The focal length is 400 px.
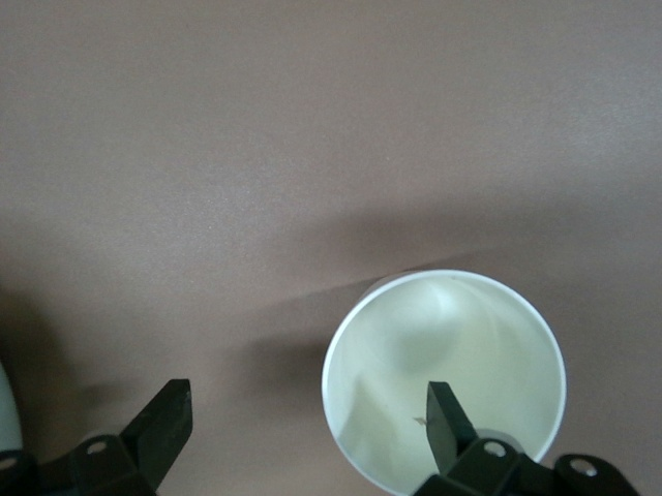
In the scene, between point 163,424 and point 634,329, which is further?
point 634,329

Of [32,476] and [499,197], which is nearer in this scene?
[32,476]

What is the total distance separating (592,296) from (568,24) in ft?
0.449

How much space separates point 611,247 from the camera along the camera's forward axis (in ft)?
0.664

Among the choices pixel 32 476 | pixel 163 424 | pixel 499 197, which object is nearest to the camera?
pixel 32 476

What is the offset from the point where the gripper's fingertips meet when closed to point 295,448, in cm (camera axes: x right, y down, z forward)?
(-1.1, 4.5, 5.3)

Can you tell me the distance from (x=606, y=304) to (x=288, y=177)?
0.177 meters

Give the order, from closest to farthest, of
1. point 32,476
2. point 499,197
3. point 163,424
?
point 32,476 → point 163,424 → point 499,197

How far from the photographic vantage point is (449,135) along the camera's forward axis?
0.203 metres

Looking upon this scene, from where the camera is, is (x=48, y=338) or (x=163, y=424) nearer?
(x=163, y=424)

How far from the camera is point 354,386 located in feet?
0.585

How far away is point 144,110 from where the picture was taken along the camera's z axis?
209 mm

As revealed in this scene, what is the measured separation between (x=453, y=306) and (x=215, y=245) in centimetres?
12.7

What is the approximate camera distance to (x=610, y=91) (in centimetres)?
19.8

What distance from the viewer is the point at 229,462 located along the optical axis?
0.719 feet

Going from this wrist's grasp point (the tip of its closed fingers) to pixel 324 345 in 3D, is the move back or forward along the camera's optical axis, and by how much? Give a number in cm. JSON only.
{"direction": "forward", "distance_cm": 4.9}

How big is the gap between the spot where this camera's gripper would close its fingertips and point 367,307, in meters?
0.061

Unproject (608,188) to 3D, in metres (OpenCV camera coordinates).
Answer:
(0.139, -0.032, 0.201)

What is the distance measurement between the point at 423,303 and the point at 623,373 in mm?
111

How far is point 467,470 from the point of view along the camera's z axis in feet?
0.316

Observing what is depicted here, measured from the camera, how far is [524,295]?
0.678ft

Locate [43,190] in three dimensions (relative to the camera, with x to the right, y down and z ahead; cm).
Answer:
(-15.6, -3.3, 21.4)

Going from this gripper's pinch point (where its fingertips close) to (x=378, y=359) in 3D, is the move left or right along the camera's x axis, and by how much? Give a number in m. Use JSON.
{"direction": "right", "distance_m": 0.033}

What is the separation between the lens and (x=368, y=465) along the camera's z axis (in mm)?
133

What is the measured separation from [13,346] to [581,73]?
0.333 m

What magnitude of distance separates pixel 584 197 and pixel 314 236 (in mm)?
139

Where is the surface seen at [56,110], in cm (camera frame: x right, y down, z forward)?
(-14.7, -7.6, 21.1)
